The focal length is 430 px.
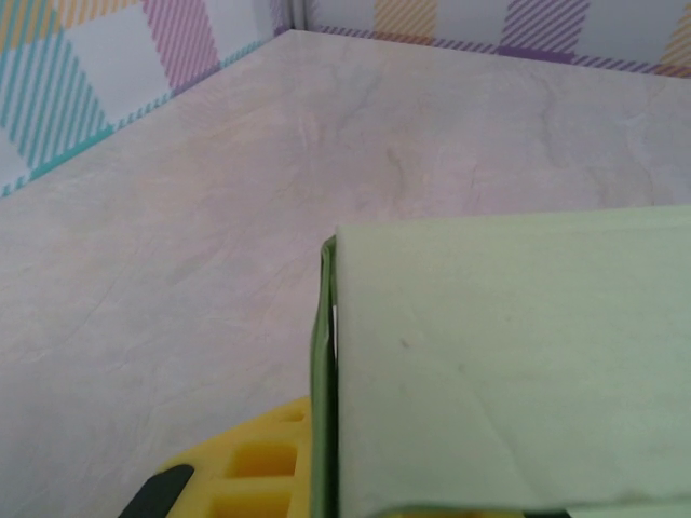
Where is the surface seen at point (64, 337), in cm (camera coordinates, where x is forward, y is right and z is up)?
(22.6, -14.8, -4.1)

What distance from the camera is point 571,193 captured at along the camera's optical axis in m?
0.293

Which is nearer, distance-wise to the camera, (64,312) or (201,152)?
(64,312)

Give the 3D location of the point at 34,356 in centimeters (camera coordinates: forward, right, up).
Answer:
(21.8, -15.9, -5.0)

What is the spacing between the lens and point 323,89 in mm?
434

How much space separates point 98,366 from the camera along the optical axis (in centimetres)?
21.2

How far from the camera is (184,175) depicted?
333mm

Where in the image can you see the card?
(507, 367)

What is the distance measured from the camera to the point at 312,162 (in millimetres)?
337

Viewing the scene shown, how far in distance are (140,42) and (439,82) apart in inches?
12.04

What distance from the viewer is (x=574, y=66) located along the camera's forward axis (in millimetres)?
448

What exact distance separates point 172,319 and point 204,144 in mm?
192

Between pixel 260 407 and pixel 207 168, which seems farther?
pixel 207 168

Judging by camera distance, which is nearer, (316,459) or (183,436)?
(316,459)

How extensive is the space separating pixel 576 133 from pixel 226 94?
33.2 centimetres

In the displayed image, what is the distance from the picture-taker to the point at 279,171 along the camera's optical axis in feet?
1.083

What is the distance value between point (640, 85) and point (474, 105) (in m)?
0.170

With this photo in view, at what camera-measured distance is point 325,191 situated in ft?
1.012
